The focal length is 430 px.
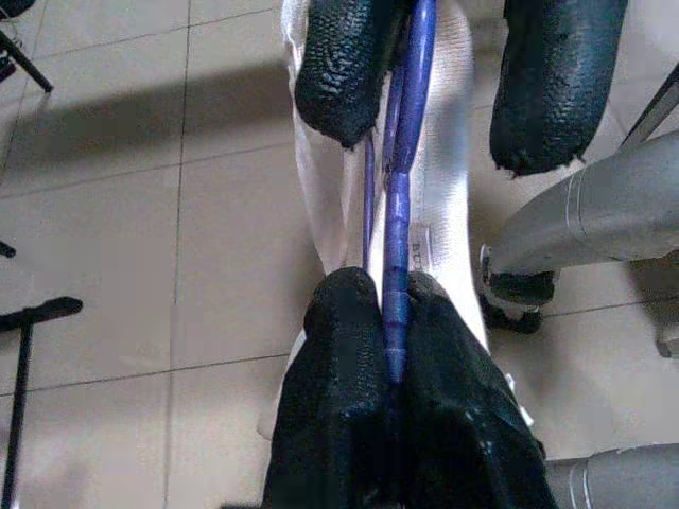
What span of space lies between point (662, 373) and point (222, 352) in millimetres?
849

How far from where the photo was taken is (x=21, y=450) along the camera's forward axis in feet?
2.875

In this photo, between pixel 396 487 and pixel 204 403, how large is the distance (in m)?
0.888

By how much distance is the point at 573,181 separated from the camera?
16.87 inches

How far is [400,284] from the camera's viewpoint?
0.078 meters

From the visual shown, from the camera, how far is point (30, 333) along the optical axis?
96.2 centimetres

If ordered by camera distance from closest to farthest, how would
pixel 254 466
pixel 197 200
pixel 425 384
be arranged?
1. pixel 425 384
2. pixel 254 466
3. pixel 197 200

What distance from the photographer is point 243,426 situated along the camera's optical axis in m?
0.841

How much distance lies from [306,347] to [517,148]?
1.98 inches

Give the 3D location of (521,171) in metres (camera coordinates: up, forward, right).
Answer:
(0.017, 0.079, 0.033)

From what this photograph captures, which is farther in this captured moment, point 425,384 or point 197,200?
point 197,200

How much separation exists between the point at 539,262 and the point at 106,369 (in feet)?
2.850

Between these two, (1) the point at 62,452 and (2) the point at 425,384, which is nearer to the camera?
(2) the point at 425,384

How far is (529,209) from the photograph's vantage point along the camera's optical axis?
19.66 inches

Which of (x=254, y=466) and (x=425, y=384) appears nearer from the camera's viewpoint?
(x=425, y=384)

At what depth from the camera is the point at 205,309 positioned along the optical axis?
935 millimetres

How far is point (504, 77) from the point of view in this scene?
0.080m

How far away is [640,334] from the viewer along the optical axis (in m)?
0.819

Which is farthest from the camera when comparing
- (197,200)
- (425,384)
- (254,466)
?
(197,200)

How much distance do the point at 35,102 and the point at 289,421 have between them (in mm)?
1527

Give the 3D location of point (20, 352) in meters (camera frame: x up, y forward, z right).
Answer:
(-0.201, 0.948, -0.706)

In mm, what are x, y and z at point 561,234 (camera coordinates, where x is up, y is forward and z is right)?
(27, 442, 228)

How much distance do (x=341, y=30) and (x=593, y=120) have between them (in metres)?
0.045
